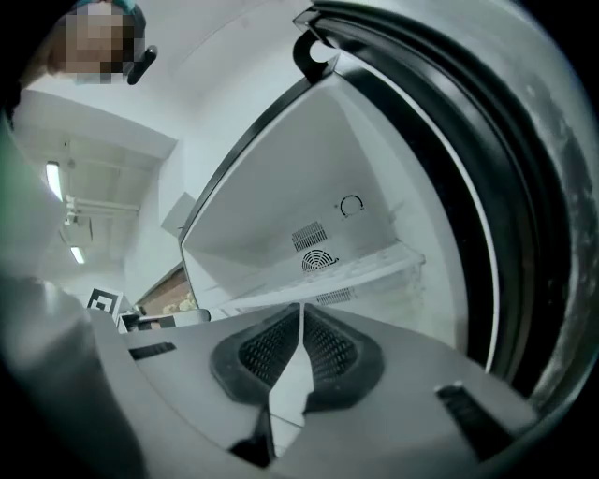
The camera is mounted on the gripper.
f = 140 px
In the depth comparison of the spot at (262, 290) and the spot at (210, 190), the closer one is the spot at (210, 190).
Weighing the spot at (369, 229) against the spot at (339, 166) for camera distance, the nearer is the spot at (339, 166).
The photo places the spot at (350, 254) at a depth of 0.278 meters.
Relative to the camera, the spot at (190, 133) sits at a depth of 0.806 meters.
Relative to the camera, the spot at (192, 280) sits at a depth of 0.243 meters.
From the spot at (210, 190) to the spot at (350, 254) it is 0.268 meters.
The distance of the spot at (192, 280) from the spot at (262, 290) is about 0.184 meters.
